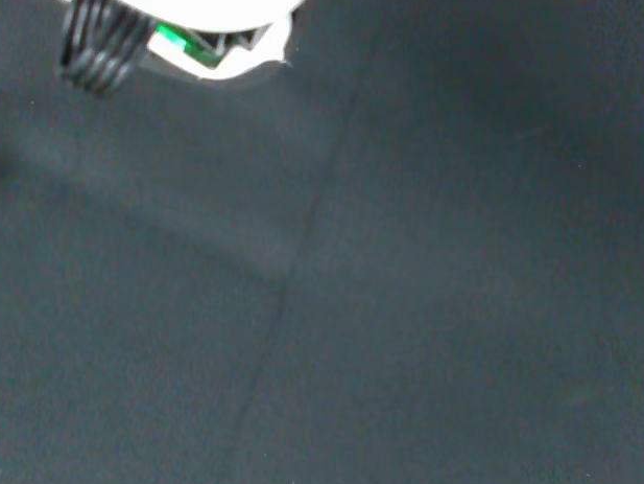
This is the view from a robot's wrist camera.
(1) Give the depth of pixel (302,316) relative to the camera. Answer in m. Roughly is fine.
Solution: 0.34 meters
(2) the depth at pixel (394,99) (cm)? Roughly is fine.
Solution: 40 centimeters
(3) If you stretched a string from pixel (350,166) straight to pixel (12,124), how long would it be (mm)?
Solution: 176 millimeters
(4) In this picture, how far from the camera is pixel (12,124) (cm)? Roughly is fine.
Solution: 30 centimeters
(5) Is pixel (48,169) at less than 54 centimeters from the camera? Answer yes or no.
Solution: yes
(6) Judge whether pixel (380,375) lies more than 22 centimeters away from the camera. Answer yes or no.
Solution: yes
